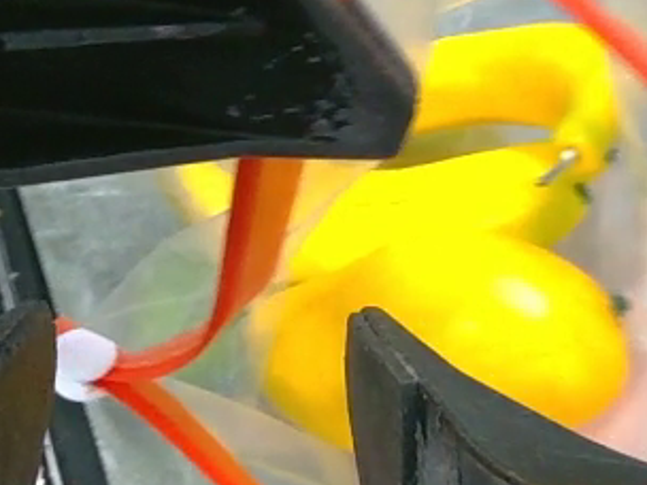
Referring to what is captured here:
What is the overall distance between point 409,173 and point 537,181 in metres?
0.041

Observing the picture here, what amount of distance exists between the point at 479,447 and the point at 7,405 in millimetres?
60

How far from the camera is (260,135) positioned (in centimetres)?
13.4

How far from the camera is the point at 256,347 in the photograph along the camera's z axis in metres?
0.258

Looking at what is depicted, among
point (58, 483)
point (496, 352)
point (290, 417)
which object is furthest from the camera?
point (58, 483)

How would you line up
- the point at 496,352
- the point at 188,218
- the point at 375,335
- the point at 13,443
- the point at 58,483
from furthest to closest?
the point at 188,218, the point at 58,483, the point at 496,352, the point at 375,335, the point at 13,443

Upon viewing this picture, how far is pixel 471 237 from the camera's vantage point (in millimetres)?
246

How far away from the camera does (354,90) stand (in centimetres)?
13.1

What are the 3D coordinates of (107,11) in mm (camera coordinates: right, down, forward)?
(-30, -33, 114)

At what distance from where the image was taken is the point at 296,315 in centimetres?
25.4

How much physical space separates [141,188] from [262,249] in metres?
0.303

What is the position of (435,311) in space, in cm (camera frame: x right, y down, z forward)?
(2.9, 1.8, 22.8)

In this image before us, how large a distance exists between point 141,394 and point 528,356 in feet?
0.320

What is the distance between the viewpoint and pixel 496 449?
8.4 centimetres

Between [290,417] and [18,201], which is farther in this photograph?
[18,201]

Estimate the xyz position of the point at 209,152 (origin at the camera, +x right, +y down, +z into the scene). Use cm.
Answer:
(-1.9, -1.5, 13.4)

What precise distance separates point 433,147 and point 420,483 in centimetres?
25.7

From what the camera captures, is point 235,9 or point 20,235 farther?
point 20,235

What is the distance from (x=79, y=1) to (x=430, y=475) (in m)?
0.077

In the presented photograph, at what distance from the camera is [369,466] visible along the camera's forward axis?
13.0 cm

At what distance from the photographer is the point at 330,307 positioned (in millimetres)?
248

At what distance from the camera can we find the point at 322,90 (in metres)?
0.130

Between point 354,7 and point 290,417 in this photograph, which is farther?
point 290,417
